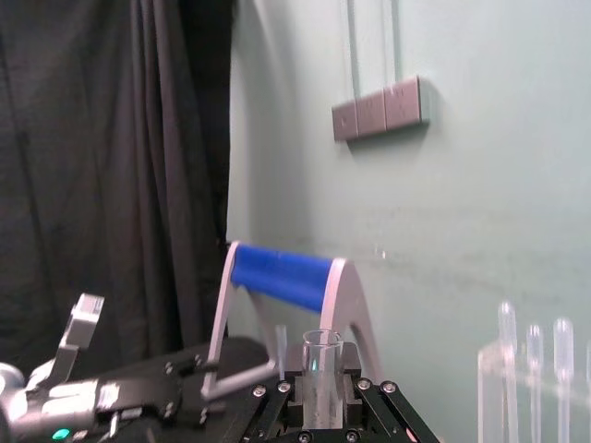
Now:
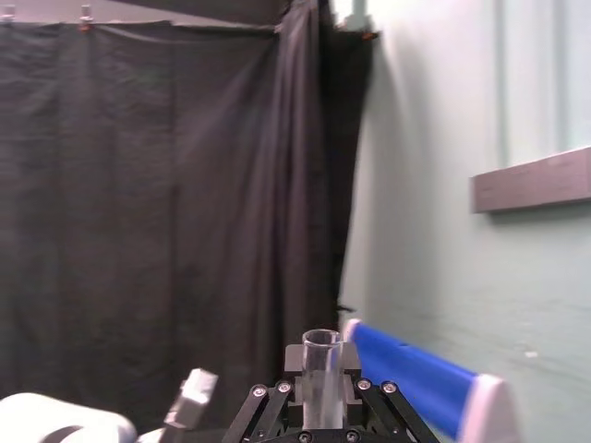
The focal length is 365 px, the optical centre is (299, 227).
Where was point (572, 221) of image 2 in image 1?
[407, 142]
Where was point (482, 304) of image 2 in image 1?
[347, 220]
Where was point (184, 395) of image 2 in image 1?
[73, 318]
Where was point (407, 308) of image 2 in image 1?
[288, 235]
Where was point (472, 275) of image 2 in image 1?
[338, 197]
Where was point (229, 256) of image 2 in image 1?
[103, 205]
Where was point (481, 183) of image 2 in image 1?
[339, 113]
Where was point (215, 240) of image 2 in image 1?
[84, 190]
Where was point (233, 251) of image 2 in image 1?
[107, 200]
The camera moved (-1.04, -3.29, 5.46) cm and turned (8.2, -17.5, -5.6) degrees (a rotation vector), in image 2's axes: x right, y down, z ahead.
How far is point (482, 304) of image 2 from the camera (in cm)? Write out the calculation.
Match in image 1: (347, 220)
Lens distortion: small
Without the rotation = (347, 220) rotated by (-8.2, 17.5, 5.6) degrees = (468, 286)
Disparity in y = 286 - 304 = -18 px
Pixels from centre = 286 - 227 = 59 px
Depth = (focal length × move down - pixels from centre × move ahead) / disparity = (365 × (-3.29) - 59 × 5.46) / (-18) = (-1200.85 - 322.14) / (-18) = -1522.99 / (-18) = 84.6 cm
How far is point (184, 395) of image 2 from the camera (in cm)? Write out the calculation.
Match in image 1: (73, 318)
Lens distortion: small
Without the rotation = (73, 318) rotated by (-8.2, 17.5, 5.6) degrees = (191, 344)
Disparity in y = 344 - 395 = -51 px
Pixels from centre = 344 - 227 = 117 px
Depth = (focal length × move down - pixels from centre × move ahead) / disparity = (365 × (-3.29) - 117 × 5.46) / (-51) = (-1200.85 - 638.82) / (-51) = -1839.67 / (-51) = 36.1 cm
